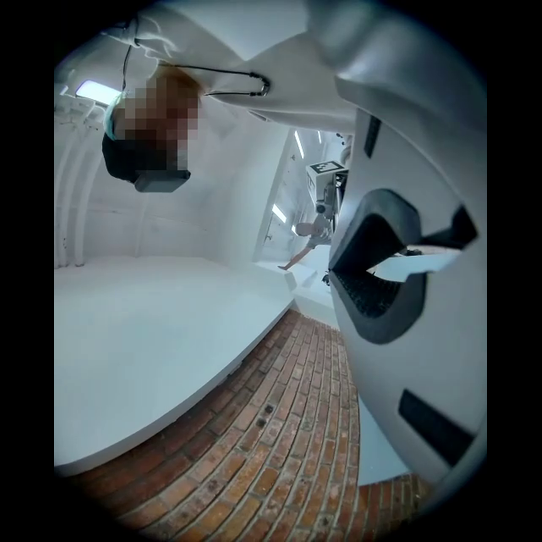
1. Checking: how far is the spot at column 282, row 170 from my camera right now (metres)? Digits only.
1.66
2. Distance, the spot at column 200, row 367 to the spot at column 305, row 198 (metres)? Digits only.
6.37
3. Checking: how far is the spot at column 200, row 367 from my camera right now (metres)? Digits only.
0.37
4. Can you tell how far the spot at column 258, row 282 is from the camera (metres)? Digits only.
1.58
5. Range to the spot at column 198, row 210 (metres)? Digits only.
1.90
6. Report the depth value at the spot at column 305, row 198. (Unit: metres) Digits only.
5.22
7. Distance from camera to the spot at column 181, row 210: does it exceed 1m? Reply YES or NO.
YES
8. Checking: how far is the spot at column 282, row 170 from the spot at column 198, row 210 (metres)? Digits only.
1.51
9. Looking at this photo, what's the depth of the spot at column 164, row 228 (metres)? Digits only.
1.42
